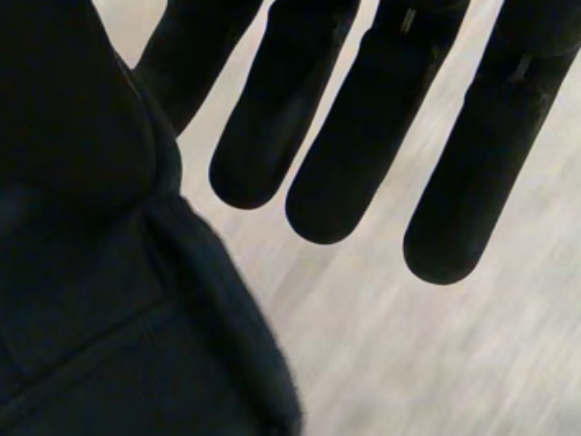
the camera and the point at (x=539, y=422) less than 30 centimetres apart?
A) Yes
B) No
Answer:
B
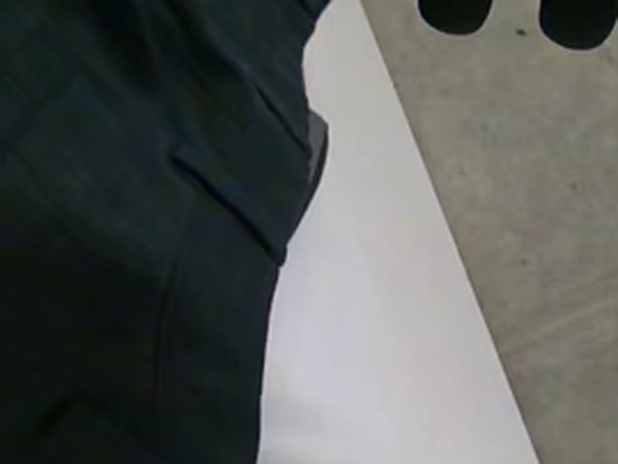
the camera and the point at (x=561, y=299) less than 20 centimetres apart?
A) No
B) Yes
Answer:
A
